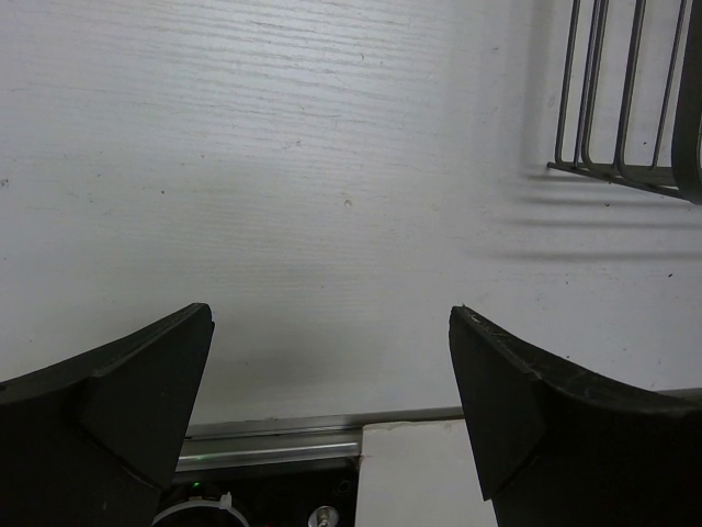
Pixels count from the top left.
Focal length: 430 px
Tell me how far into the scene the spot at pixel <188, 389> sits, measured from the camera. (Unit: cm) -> It's roughly 13.0 cm from the lens.
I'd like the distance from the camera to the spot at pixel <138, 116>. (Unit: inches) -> Looks like 8.3 in.
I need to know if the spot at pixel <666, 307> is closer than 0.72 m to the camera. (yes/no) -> yes
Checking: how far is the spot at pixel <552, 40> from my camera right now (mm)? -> 254 mm or so.
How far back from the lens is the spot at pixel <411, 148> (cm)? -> It's about 24.7 cm away.
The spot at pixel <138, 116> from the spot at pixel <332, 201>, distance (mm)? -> Close to 107 mm.
